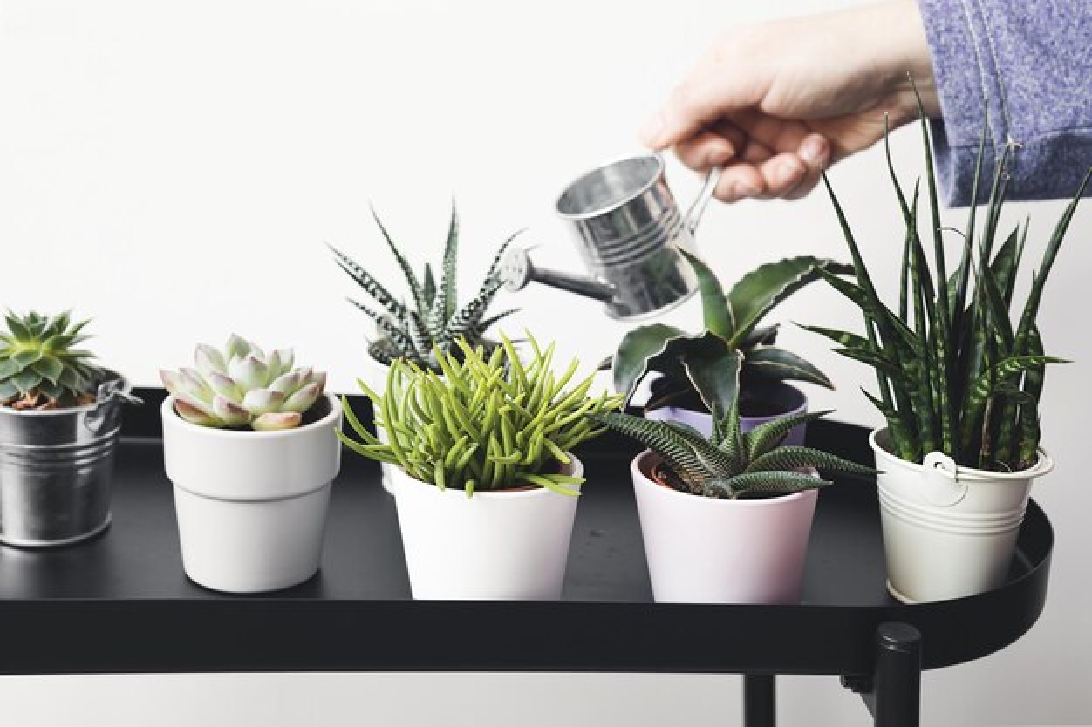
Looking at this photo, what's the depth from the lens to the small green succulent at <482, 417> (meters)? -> 0.794 meters
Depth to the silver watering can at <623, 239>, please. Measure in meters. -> 0.900 meters
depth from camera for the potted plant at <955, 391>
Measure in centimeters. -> 81.6 centimeters
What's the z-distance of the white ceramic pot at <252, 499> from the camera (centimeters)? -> 81.3 centimeters
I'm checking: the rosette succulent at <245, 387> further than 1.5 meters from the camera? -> nope
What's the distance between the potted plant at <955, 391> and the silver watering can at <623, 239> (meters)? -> 0.172 meters
